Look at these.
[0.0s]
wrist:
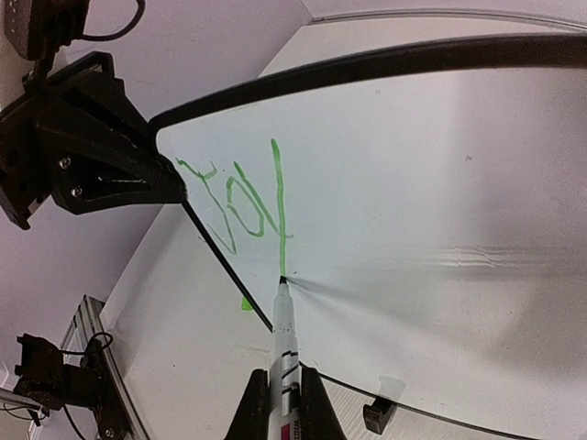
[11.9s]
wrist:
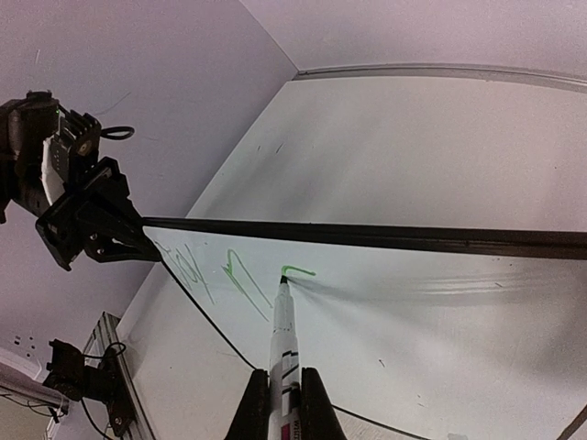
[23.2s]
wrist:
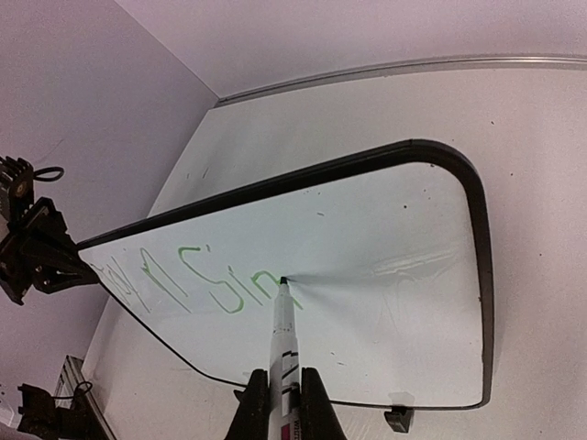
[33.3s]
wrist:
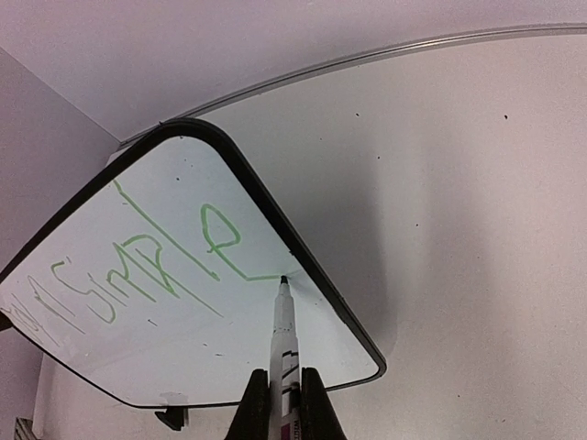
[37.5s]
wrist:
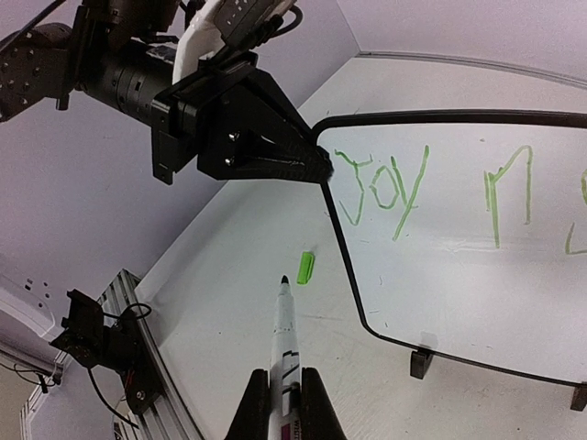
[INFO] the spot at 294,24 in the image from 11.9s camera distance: 57.8 cm
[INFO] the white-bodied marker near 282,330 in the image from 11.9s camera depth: 11.0 cm
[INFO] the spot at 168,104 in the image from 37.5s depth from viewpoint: 15.5 cm
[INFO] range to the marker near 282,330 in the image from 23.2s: 11.2 cm
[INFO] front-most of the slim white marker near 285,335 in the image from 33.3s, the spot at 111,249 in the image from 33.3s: The slim white marker near 285,335 in the image from 33.3s
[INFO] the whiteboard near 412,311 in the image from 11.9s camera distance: 10.7 cm
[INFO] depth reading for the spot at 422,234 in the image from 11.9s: 8.5 cm
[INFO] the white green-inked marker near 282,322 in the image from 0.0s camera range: 11.5 cm
